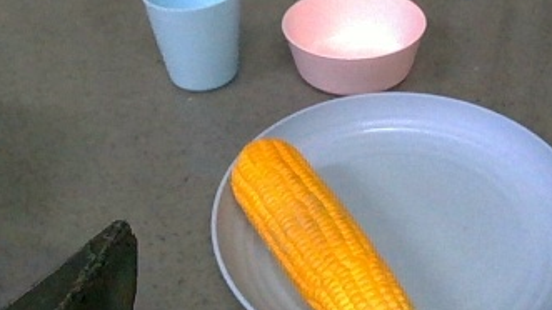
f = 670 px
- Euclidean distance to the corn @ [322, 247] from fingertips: 0.25 m
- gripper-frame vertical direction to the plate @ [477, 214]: down
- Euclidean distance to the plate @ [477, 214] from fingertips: 0.34 m
